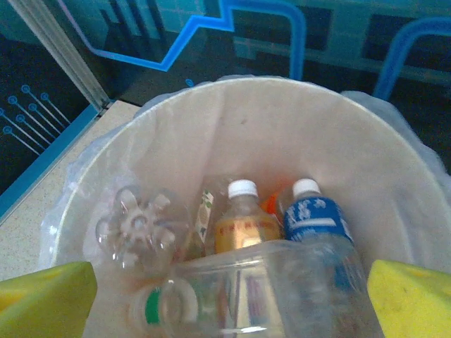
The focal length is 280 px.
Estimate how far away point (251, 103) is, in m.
0.271
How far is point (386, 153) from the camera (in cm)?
20.6
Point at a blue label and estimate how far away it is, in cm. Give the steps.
Pixel: (313, 215)
Endpoints: (284, 218), (344, 219)
Size in pixels = sqrt((344 - 284)^2 + (219 - 218)^2) = 60 px
Actual size: about 5.8 cm
Depth = focal length * actual size / size in pixels = 280 * 5.8 / 60 = 27.1 cm
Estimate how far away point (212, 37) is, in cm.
41.7
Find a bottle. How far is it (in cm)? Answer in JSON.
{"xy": [244, 227], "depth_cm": 25.1}
